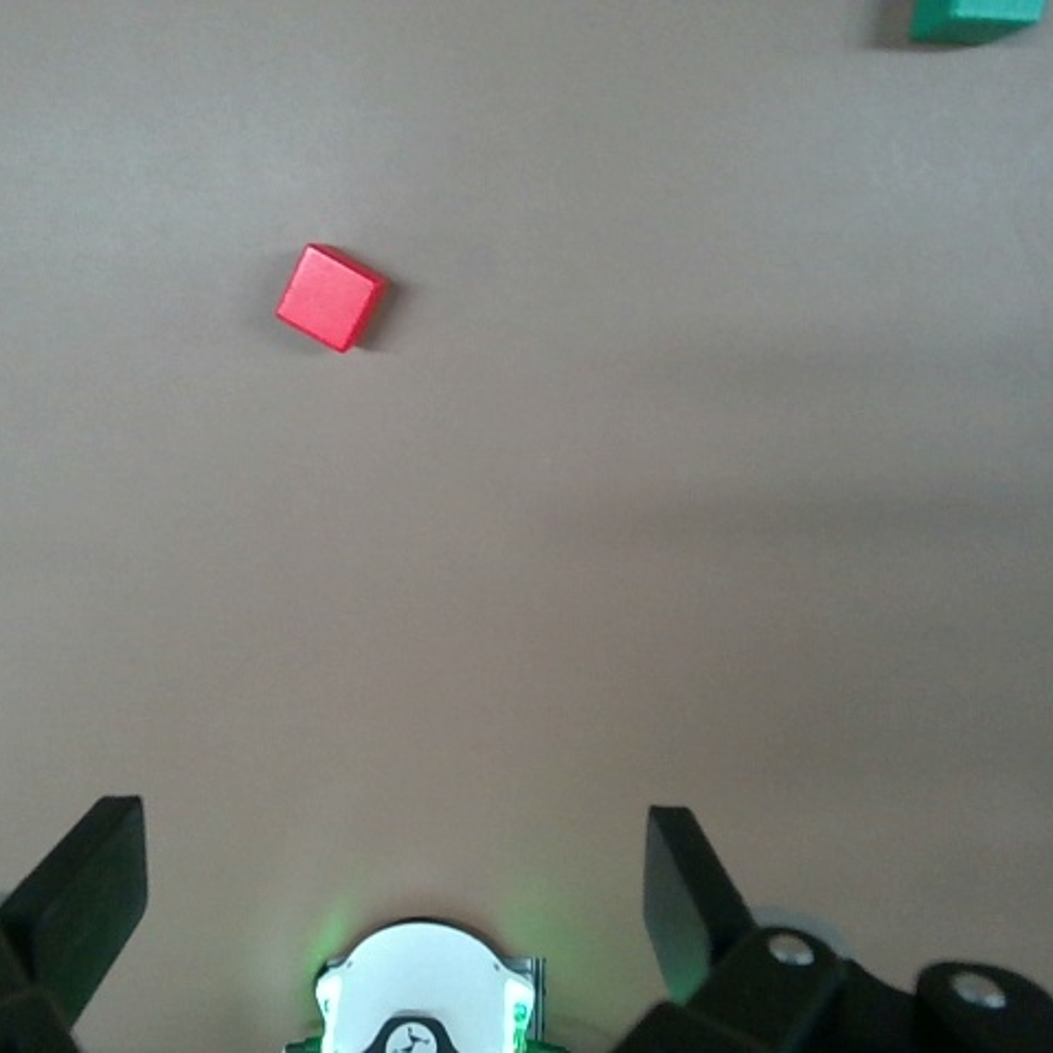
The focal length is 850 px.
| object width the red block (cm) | 5.1 |
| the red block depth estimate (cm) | 51.5 |
